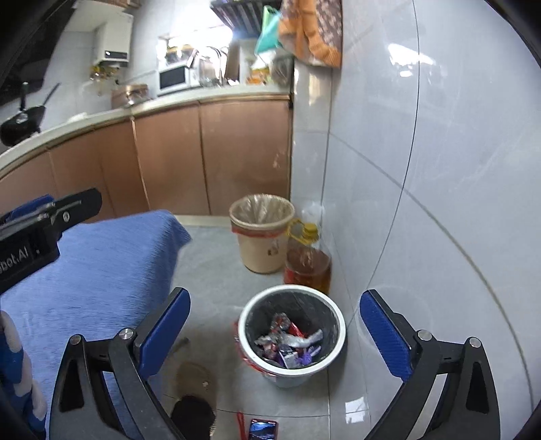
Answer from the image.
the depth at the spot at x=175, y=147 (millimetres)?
The camera is 939 millimetres from the spot at x=175, y=147.

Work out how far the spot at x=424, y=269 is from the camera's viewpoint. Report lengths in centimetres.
Its depth is about 18.9 centimetres.

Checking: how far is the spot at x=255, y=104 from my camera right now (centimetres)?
About 82.0 centimetres from the camera.

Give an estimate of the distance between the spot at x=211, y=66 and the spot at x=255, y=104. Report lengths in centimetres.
Looks like 75.7 centimetres.

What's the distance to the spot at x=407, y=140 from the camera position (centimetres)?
21.9 centimetres.

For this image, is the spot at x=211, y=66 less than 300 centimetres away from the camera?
Yes

